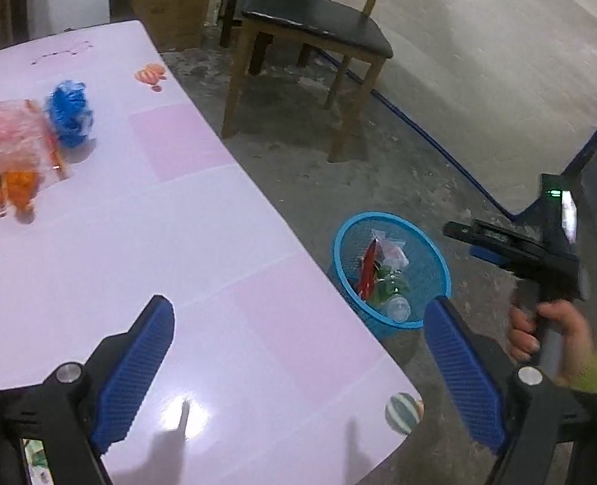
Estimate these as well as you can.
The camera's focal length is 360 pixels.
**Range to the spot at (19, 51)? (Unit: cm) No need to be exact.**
30 cm.

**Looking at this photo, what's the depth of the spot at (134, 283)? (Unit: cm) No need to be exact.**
Its depth is about 21 cm.

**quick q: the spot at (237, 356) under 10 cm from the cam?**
No

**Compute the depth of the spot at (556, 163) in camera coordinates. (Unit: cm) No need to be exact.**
Its depth is about 99 cm.

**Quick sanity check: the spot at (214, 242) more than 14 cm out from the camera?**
Yes

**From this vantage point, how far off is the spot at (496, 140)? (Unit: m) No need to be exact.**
Looks like 1.13 m.

